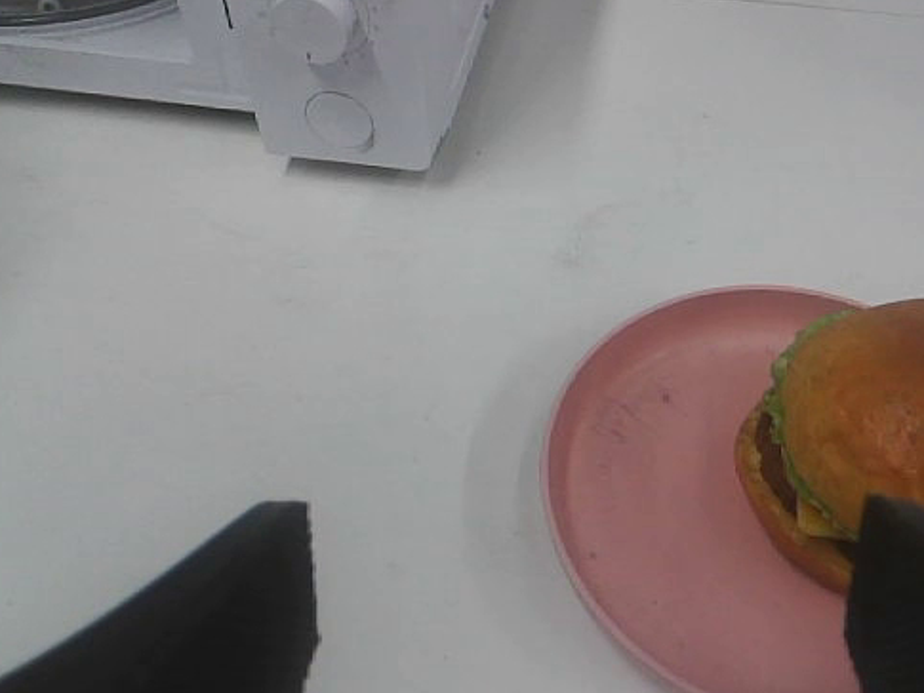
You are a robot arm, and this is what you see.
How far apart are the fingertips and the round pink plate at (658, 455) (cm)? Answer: roughly 30.0 cm
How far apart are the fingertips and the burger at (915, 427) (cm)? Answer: roughly 23.5 cm
